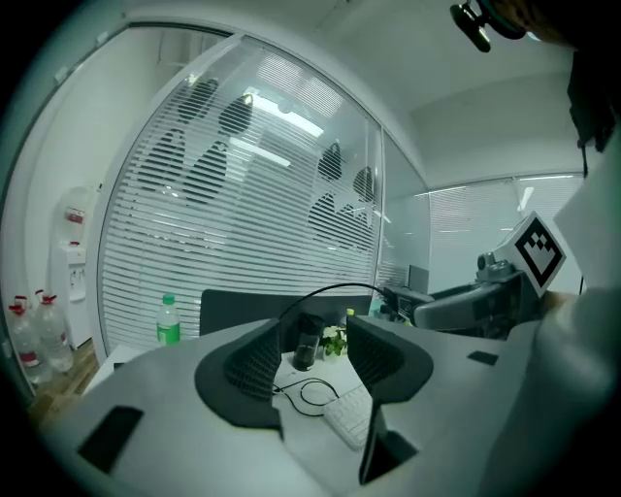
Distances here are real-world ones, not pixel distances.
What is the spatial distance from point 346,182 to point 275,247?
1.820ft

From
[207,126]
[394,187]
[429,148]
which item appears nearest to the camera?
[207,126]

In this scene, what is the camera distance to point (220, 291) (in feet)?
1.237

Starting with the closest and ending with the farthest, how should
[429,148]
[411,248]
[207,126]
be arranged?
[207,126], [411,248], [429,148]

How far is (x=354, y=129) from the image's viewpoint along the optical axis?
82.2 centimetres

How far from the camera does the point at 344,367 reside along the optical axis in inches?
18.04

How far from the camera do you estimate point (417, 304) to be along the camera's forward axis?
13.1 centimetres

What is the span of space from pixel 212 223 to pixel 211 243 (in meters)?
0.066

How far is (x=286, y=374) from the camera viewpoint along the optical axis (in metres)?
0.384

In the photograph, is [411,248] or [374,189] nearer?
[374,189]

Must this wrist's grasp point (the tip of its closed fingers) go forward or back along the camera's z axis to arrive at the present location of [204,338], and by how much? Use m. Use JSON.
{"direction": "back", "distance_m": 0.055}

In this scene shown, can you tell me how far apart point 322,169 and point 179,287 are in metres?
0.781

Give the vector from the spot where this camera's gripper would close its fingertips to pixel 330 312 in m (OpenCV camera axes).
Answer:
(0.077, 0.223, 0.490)

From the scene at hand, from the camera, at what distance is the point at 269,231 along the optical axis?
0.545 meters

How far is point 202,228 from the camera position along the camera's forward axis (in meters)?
0.413

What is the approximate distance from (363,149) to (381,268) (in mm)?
821

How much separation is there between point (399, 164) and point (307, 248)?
1.228 m

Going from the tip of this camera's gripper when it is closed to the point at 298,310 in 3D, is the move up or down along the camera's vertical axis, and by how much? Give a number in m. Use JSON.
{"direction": "down", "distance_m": 0.175}

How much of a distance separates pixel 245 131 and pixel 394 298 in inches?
28.87

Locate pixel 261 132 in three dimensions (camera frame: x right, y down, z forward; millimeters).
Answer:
(-212, -501, 518)

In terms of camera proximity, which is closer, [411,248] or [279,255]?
[279,255]

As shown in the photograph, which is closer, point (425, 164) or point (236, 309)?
point (236, 309)

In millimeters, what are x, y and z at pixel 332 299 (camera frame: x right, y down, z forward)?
(93, 221, 607)

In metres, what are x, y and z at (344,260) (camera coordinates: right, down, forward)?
(0.180, 0.065, 0.756)

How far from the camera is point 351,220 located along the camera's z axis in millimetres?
795

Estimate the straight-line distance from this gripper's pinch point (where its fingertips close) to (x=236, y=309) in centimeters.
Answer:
39.3

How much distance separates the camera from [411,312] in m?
0.126
